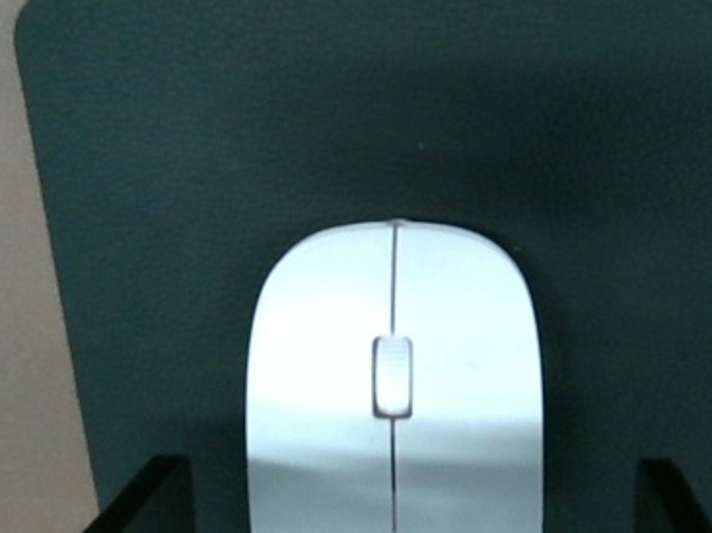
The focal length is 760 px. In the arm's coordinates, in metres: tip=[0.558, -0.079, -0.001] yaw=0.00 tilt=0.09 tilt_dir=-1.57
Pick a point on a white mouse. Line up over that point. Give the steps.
White mouse: at (393, 442)
Going straight down, the gripper lands at: (414, 501)
Gap right in the picture ~ -0.002 m
Gap up in the picture ~ 0.021 m
Picture right, in the arm's axes = (cos(yaw), sin(yaw)) = (cos(0.00), sin(0.00)) = (1.000, 0.000)
Picture up, in the arm's axes = (-sin(yaw), cos(yaw)) = (0.000, 1.000)
Move = gap right * picture right + gap up * picture up = -0.002 * (1.000, 0.000) + 0.021 * (0.000, 1.000) = (-0.002, 0.021) m
Goal = tip + move = (0.558, -0.079) + (-0.002, 0.021) = (0.556, -0.058) m
Distance to move = sqrt((-0.002)**2 + 0.021**2) = 0.021 m
Lined up to begin with (within 0.02 m)? 0.021 >= 0.02, so no
